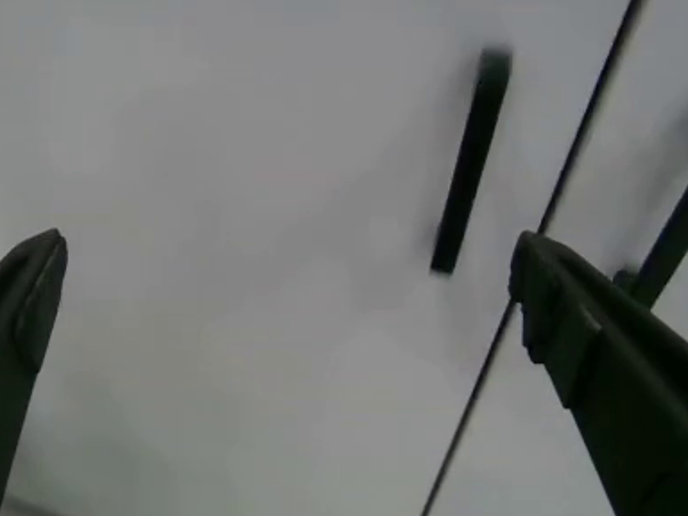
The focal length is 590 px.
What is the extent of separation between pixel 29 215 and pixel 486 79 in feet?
0.966

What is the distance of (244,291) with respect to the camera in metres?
0.365

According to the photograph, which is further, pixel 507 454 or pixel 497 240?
pixel 507 454

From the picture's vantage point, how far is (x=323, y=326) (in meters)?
0.370

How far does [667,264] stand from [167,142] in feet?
0.813

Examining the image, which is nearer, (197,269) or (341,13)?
(341,13)

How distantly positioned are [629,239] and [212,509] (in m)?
0.436

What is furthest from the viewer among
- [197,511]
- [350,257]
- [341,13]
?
[197,511]

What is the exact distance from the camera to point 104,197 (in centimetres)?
34.1

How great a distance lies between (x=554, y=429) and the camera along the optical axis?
0.383 metres

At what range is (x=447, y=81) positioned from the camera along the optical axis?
264 millimetres

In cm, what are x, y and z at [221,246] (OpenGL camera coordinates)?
(-7.5, 0.7, -34.7)

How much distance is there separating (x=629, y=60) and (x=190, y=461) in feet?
1.434

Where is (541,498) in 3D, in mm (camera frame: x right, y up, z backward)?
(134, -166, -426)

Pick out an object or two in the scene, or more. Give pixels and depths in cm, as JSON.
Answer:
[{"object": "cabinet door", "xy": [217, 174], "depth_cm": 31.5}]

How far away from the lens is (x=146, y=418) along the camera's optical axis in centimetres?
47.6

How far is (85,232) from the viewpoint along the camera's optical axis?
36.1cm

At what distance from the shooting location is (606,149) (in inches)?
10.73
